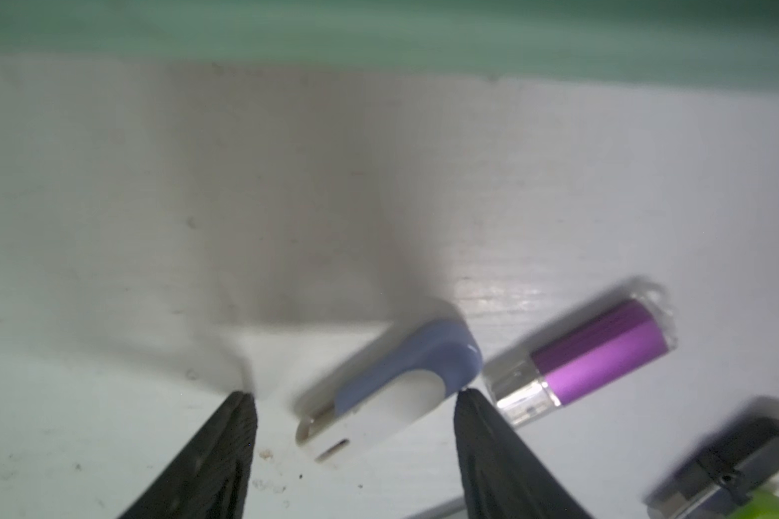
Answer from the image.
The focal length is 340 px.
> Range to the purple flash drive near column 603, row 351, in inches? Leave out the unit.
3.4
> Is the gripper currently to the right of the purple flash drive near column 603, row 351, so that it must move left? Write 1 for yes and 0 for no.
0
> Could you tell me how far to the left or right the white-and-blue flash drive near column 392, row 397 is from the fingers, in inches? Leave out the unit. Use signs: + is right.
+0.3
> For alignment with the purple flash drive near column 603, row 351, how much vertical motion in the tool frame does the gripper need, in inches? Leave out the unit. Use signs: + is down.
-0.8
